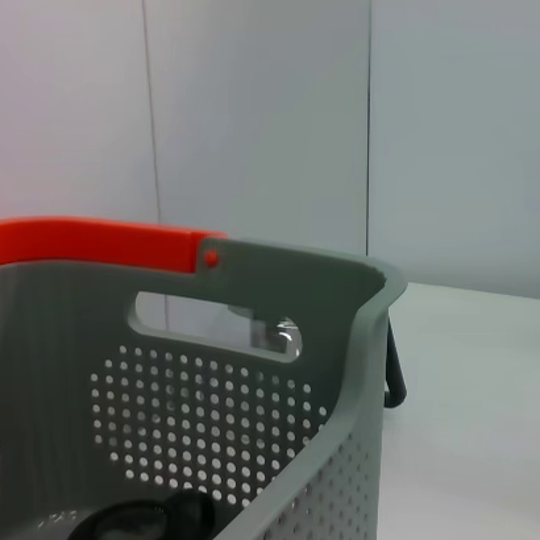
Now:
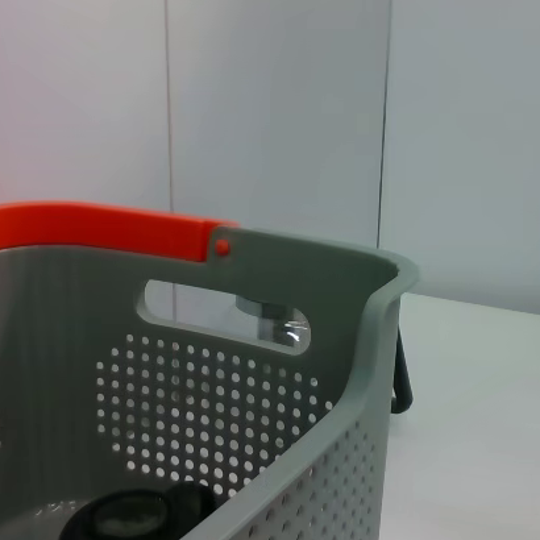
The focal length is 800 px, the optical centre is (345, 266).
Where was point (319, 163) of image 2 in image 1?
[305, 157]
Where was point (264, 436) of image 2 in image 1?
[259, 442]
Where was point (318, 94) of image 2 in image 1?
[301, 88]
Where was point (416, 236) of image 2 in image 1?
[405, 224]
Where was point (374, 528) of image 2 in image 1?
[371, 533]
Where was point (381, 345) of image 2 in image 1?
[370, 359]
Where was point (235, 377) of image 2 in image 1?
[228, 385]
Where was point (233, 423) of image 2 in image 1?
[229, 430]
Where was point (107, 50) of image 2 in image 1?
[87, 59]
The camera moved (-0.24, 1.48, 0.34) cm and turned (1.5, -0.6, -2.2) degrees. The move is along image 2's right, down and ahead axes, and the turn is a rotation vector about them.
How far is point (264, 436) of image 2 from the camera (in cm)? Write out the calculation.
In image 1: (259, 442)
Lens distortion: small
Corrected for the turn = (259, 442) rotated by (-1.5, 0.6, 2.2) degrees = (260, 461)
Parallax in y = 461 − 436 = 25 px
Pixels from centre = 461 − 266 = 195 px
Depth = (focal length × move down − pixels from centre × move ahead) / parallax = (800 × 1.48 − 195 × 0.34) / 25 = (1184 − 66.3) / 25 = 1117.7 / 25 = 44.7 cm
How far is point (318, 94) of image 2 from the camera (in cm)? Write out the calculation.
In image 1: (301, 88)
Lens distortion: small
Corrected for the turn = (301, 88) rotated by (-1.5, 0.6, 2.2) degrees = (316, 109)
Parallax in y = 109 − 94 = 15 px
Pixels from centre = 109 − 266 = -157 px
Depth = (focal length × move down − pixels from centre × move ahead) / parallax = (800 × 1.48 − (-157) × 0.34) / 15 = (1184 − (-53.38)) / 15 = 1237.38 / 15 = 82.5 cm
